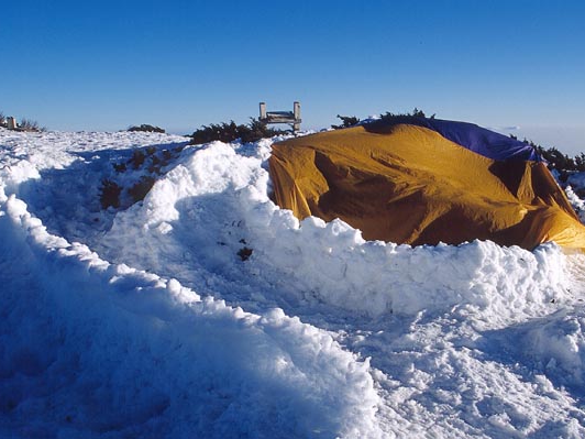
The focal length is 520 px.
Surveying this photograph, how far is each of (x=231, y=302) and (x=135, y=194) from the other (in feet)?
10.5

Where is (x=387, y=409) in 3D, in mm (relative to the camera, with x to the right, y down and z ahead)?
(690, 1379, 3723)

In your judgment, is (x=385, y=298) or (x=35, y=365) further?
(x=385, y=298)

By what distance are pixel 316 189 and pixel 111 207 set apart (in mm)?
3143

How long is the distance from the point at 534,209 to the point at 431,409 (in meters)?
4.60

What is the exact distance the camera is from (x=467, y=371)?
4.21 metres

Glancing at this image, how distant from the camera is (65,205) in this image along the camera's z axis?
8014 mm

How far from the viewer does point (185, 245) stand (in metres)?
6.65

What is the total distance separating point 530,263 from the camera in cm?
566

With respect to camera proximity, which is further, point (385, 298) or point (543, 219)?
point (543, 219)

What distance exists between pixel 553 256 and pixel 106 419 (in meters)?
5.00

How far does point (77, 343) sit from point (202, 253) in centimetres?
241

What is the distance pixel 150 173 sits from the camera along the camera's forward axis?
27.7ft

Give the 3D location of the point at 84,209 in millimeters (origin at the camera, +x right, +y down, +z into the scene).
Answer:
(-3167, -151, 7939)

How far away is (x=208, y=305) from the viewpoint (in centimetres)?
395

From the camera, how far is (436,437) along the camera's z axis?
11.4 feet

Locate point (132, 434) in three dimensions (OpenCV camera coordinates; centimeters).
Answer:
(-105, 141, 343)

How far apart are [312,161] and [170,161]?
2.49m

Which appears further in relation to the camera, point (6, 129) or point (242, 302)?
point (6, 129)

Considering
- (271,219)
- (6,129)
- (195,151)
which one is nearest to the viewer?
(271,219)

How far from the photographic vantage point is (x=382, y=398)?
3871 mm

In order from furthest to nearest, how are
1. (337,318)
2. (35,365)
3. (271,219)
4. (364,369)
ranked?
(271,219), (337,318), (35,365), (364,369)

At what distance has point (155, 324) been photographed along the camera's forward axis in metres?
4.03
